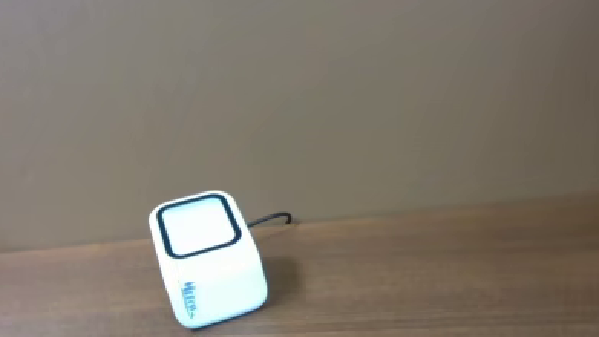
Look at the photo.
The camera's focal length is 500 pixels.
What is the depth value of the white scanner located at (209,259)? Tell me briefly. The white scanner located at (209,259) is at a depth of 45.1 centimetres.
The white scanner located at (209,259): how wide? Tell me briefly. The white scanner located at (209,259) is approximately 8.7 centimetres in width.
